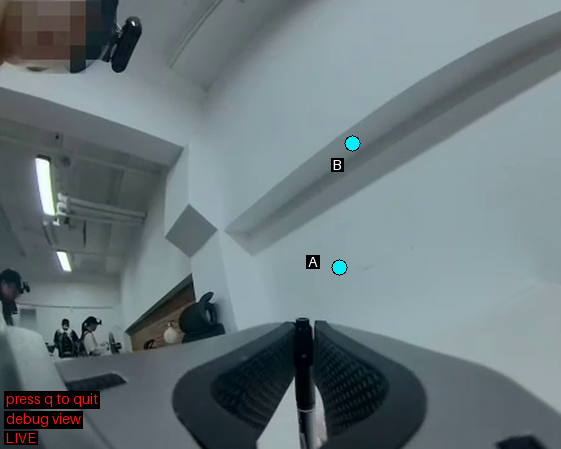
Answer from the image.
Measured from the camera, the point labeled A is 76 cm away.
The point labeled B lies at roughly 71 cm from the camera.
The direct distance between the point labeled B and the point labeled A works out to 51 cm.
